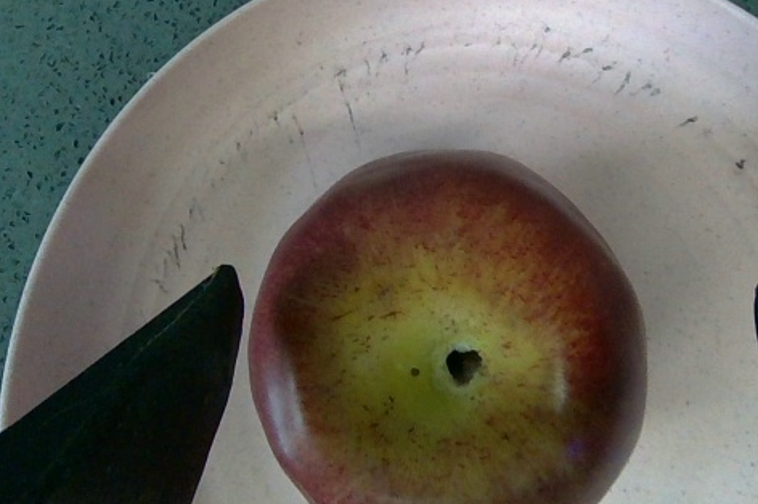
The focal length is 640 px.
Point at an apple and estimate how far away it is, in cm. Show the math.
Position in the image: (447, 337)
Endpoints: (249, 342), (643, 342)
Apparent size = 643 − 249 = 394 px
Physical size ≈ 6.8 cm
Distance from the camera = focal length × physical size ÷ apparent size = 640 × 6.8 ÷ 394 = 11.0 cm
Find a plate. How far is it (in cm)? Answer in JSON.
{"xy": [718, 158], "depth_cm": 18.0}
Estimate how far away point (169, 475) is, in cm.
8.0
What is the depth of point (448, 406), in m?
0.098
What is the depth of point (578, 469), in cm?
9.7
